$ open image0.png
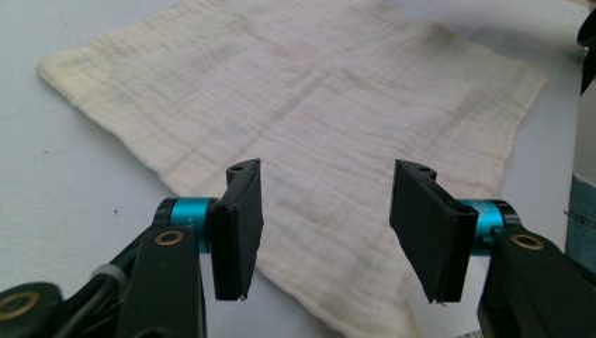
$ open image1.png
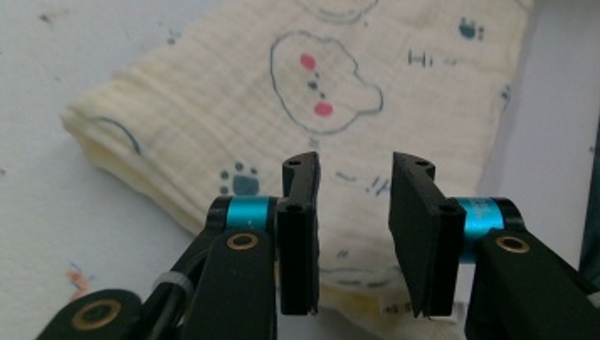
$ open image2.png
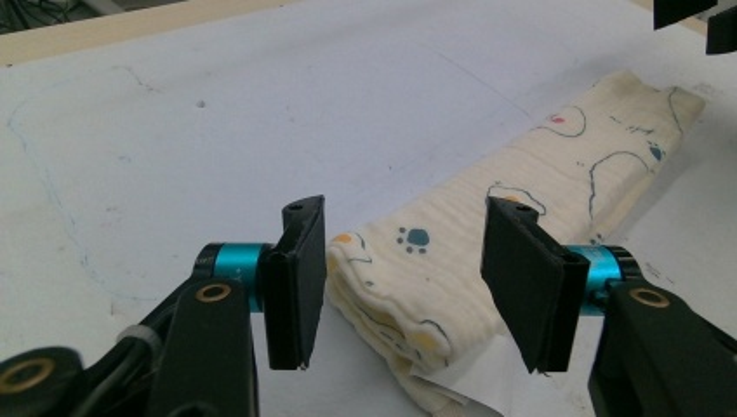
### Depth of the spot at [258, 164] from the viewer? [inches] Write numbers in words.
Nine inches

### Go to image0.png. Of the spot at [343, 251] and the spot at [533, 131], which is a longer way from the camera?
The spot at [533, 131]

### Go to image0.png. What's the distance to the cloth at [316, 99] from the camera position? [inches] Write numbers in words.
Nine inches

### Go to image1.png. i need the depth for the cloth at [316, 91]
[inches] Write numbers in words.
Seven inches

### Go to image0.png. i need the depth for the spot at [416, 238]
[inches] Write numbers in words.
Three inches

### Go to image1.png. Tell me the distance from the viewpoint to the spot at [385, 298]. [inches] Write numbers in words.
Four inches

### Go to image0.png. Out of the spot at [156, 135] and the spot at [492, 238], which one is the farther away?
The spot at [156, 135]

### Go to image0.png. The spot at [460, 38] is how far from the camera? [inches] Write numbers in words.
Twelve inches

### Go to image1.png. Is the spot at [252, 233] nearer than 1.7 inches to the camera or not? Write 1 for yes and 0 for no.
0

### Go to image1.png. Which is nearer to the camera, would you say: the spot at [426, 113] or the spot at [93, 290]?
The spot at [93, 290]

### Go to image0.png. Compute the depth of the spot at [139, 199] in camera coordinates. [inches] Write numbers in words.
Six inches

